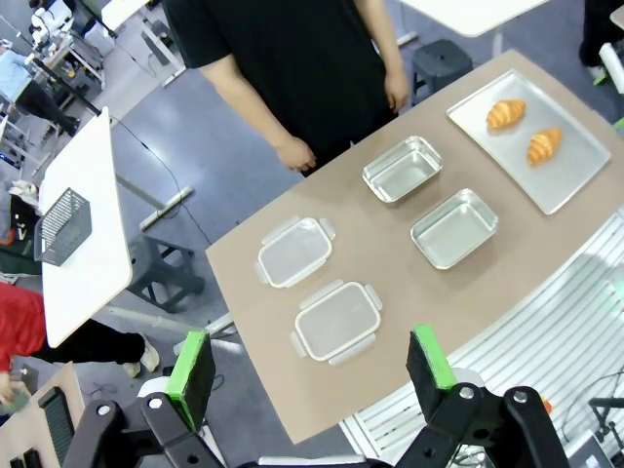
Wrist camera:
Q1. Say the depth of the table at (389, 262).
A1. 0.821 metres

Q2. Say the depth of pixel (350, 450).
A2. 1.460 metres

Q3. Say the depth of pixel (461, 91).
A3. 0.925 metres

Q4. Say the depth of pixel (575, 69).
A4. 1.710 metres

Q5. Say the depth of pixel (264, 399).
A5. 1.689 metres

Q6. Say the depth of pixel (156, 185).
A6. 2.537 metres

